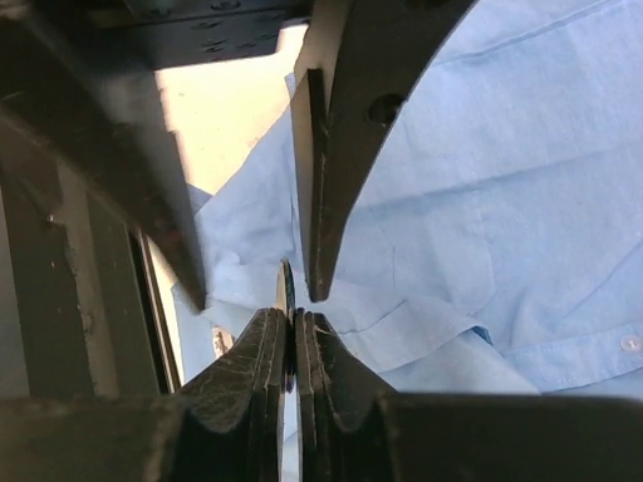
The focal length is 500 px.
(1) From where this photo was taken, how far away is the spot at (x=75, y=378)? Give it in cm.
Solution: It's 42.1 cm away.
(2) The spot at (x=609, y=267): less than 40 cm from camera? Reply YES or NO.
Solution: YES
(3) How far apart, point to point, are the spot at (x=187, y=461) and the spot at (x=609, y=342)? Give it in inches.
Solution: Roughly 13.5 in.
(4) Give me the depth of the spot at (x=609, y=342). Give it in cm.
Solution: Looks like 31.6 cm.
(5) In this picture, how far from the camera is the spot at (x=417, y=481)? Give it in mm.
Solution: 32 mm or so.
